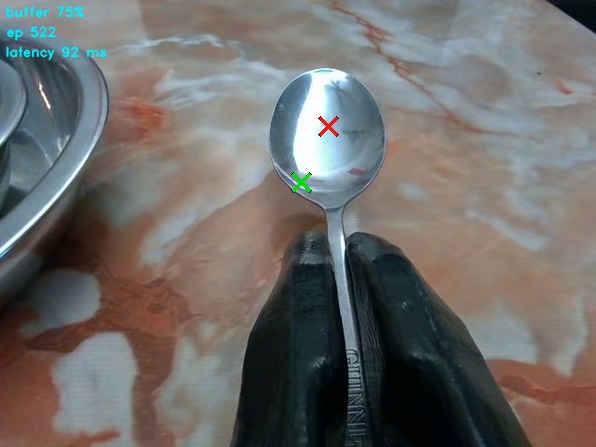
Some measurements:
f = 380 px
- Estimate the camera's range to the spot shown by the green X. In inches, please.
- 5.2in.
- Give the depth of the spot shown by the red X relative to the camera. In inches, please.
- 5.2in.
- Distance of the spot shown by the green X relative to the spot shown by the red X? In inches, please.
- 0.9in.
